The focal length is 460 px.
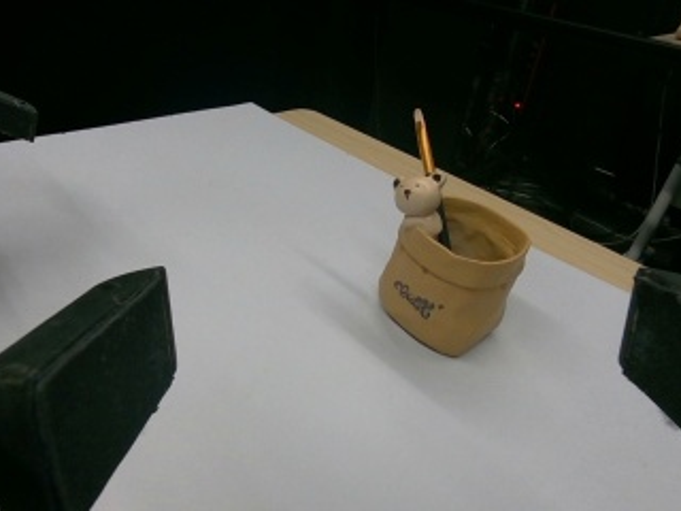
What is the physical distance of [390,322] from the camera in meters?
0.317

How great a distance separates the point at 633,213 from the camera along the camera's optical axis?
5.996 feet

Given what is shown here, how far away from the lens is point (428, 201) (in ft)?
0.872

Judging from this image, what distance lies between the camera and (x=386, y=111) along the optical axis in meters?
1.646

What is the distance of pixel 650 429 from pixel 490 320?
108 mm

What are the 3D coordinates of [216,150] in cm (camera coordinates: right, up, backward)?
(-13.8, 11.8, -52.1)

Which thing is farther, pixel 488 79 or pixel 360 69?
pixel 488 79

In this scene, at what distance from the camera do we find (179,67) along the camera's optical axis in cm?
104.6

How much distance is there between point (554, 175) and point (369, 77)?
97.4 centimetres

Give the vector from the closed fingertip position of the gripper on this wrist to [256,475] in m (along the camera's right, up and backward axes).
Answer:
(-0.053, -0.099, -0.110)

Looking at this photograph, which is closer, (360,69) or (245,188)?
(245,188)

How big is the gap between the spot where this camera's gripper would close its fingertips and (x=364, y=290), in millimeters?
231

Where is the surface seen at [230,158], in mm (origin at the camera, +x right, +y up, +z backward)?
(-119, 105, -508)

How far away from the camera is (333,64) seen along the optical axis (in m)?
1.466

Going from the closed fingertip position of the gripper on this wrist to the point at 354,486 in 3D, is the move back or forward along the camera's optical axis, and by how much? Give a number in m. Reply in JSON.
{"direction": "forward", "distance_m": 0.110}

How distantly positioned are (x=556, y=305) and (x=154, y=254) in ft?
1.013

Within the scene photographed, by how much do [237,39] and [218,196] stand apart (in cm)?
85.1

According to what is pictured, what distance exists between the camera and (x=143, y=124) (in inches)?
21.96

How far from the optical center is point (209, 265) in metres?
0.353

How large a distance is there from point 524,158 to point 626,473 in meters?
2.022

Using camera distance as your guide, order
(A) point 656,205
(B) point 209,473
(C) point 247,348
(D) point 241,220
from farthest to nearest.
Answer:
1. (A) point 656,205
2. (D) point 241,220
3. (C) point 247,348
4. (B) point 209,473

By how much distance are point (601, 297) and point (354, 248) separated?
0.200 m

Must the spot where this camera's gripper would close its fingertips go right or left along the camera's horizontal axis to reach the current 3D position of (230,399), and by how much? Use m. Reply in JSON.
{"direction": "left", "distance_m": 0.073}

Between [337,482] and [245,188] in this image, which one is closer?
[337,482]

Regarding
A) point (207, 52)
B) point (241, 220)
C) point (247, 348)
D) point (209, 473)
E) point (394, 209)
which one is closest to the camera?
point (209, 473)

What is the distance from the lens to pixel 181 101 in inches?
43.00

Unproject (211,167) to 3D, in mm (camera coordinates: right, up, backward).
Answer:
(-134, 92, -487)
